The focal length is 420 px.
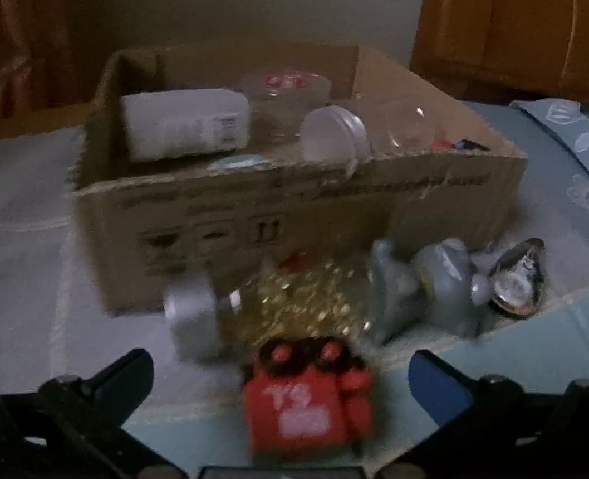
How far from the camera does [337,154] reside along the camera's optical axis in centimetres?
25.3

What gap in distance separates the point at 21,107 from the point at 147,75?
293 millimetres

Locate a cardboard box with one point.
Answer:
[298,216]

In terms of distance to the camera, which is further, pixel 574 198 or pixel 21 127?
pixel 574 198

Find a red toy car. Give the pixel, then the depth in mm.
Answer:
[306,405], 138 mm

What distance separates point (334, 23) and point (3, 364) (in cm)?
86.8

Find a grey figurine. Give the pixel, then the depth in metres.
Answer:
(430, 286), 0.192 metres

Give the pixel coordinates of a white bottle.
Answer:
(186,124)

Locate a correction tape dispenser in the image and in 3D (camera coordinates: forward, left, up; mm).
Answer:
[518,280], at (233, -140, -24)

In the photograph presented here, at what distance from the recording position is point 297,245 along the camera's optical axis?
0.661 ft

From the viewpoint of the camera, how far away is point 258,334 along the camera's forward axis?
17.7 cm

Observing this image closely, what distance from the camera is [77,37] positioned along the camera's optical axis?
0.692 meters

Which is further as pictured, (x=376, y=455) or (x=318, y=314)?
(x=318, y=314)

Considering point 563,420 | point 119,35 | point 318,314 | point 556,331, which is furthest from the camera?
point 119,35

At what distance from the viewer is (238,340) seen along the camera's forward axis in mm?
174

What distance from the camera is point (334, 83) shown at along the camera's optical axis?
412 mm

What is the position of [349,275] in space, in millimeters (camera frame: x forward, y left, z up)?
(197, -26, -17)

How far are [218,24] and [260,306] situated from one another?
764 mm

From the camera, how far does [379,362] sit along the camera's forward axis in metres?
0.193

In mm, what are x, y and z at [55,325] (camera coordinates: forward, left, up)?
(186, 123, -44)

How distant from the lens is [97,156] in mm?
205

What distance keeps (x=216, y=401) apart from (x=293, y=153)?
19.7 cm
